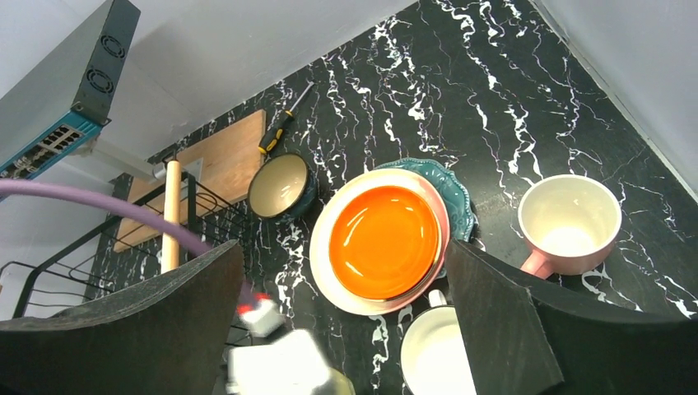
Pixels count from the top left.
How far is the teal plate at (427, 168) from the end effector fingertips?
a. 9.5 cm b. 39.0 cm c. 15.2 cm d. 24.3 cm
b
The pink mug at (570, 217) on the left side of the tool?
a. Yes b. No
b
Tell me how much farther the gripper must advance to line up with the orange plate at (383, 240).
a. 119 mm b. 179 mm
b
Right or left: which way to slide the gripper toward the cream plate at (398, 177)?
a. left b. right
b
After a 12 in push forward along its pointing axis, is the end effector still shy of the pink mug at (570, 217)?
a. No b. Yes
a
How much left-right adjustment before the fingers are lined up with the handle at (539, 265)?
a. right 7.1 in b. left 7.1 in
a
